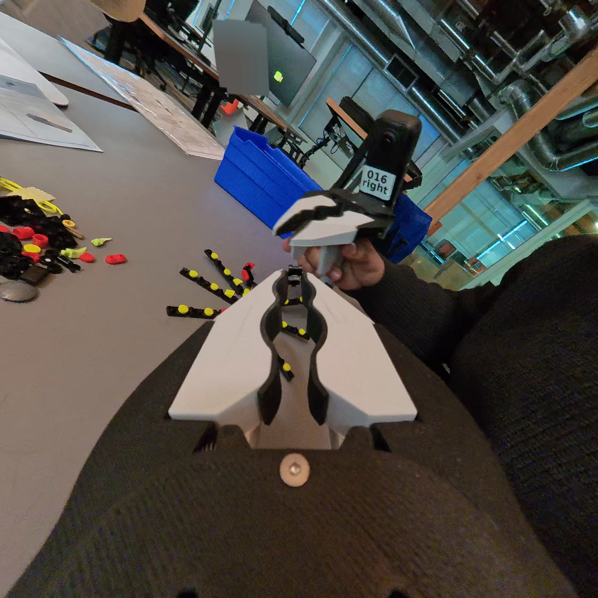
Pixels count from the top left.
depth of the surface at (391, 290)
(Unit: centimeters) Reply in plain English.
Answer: The distance between the lens and the surface at (391, 290) is 36.4 cm.
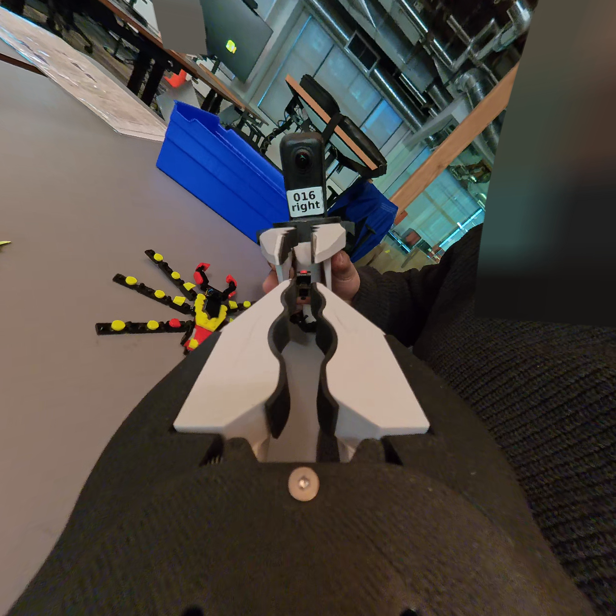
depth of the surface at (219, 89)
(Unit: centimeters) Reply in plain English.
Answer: The distance between the lens and the surface at (219, 89) is 269.1 cm.
